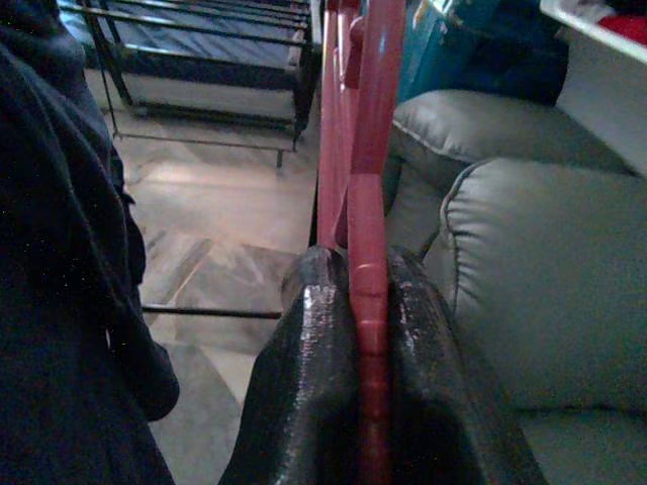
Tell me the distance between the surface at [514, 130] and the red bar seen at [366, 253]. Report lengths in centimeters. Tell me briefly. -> Roughly 48.4 centimeters in a straight line.
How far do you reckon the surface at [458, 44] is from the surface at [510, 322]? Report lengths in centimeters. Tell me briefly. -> 40.6 centimeters or so.
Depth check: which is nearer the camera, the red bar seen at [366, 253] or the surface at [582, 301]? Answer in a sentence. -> That's the red bar seen at [366, 253].
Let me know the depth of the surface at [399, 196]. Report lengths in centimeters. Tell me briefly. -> Somewhere near 60.4 centimeters.
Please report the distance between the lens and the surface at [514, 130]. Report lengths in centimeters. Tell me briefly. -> 48.2 centimeters from the camera.
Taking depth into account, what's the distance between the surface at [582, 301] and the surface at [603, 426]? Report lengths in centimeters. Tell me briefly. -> Approximately 12.2 centimeters.
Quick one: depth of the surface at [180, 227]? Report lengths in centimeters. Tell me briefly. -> About 103.5 centimeters from the camera.
